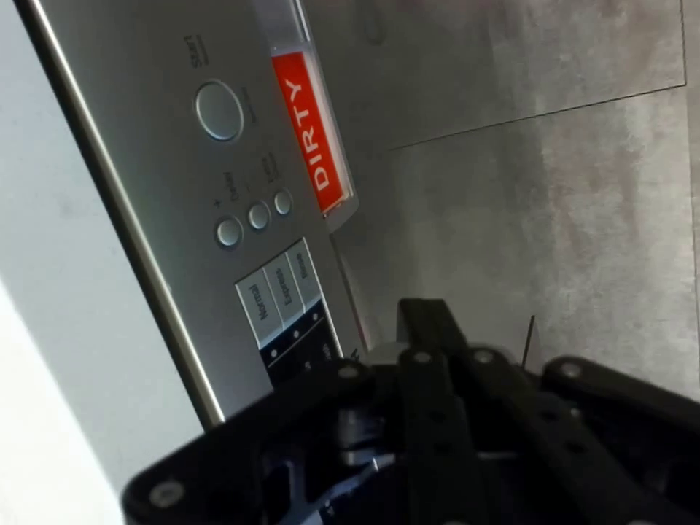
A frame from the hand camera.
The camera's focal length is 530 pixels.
Determine whether the large round Start button seen at (218, 110) or the display panel seen at (296, 350) is closer to the camera. -> large round Start button
I'm trying to tell which is farther from the camera, the point at (283, 54) or the point at (118, 487). -> point at (283, 54)
If I drew a straight line from the display panel seen at (296, 350) to the point at (307, 243), how long would it be? (Unit: mm) No need to be exact. -> 46
The large round Start button seen at (218, 110) from the point at (283, 54), distance? (Unit: mm) No need to be exact. -> 69
Tell me how far into the scene the point at (364, 380) sits, measured from the camera. (Unit: mm) No need to be exact. -> 118
Camera distance of the point at (491, 272)? (Unit: mm) No need to be exact. -> 994
How far does the camera sit from the point at (307, 243)? (Unit: mm) No need to be exact. -> 233
